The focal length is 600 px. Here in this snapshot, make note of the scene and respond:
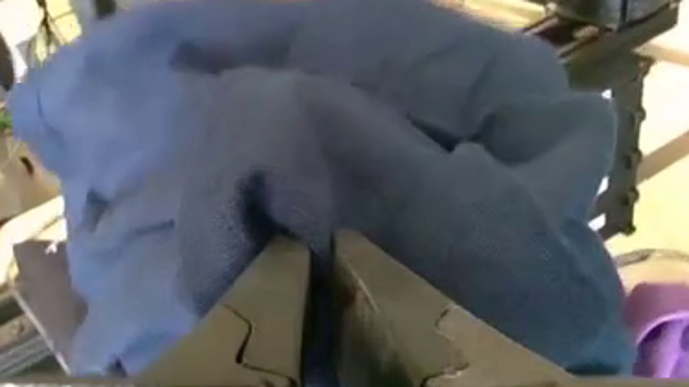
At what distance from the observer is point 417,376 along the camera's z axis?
64mm

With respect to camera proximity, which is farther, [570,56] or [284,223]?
[570,56]

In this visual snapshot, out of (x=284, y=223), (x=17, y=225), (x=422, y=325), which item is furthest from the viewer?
(x=17, y=225)

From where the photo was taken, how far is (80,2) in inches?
7.57

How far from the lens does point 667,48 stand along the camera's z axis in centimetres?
200.0

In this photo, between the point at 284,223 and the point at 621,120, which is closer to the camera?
the point at 284,223

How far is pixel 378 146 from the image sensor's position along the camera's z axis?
116 mm

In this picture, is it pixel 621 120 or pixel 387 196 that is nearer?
pixel 387 196

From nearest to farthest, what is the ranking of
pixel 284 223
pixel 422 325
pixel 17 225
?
pixel 422 325, pixel 284 223, pixel 17 225

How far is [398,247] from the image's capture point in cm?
11.3

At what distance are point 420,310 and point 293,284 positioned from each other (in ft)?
0.06

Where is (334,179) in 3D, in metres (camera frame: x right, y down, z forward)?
(-0.002, -0.003, 0.113)

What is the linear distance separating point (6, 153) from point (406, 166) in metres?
2.41

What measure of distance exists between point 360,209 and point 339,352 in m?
0.03

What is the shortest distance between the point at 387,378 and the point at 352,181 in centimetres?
4.8

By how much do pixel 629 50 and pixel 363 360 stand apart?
0.49m

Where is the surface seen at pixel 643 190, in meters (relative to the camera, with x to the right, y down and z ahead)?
(0.699, -0.010, 1.506)

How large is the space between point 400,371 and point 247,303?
2.0 centimetres

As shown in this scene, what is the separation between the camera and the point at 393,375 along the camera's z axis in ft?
0.23

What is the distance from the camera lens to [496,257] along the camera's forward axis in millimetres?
115

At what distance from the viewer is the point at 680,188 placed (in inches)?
58.73

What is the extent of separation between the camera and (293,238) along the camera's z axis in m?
0.10

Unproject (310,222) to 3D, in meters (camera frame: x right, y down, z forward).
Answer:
(-0.006, 0.005, 0.107)
